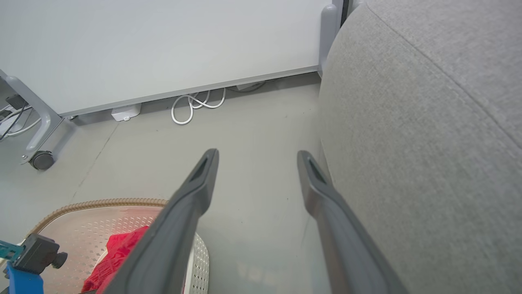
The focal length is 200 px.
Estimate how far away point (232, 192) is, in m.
0.472
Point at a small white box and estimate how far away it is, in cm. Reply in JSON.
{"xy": [125, 112], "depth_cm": 71.2}
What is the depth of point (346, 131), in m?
0.235
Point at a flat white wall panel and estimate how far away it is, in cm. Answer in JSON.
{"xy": [163, 49], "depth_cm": 54.7}
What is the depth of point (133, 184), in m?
0.534
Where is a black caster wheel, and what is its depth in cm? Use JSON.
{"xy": [40, 159], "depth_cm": 60.6}
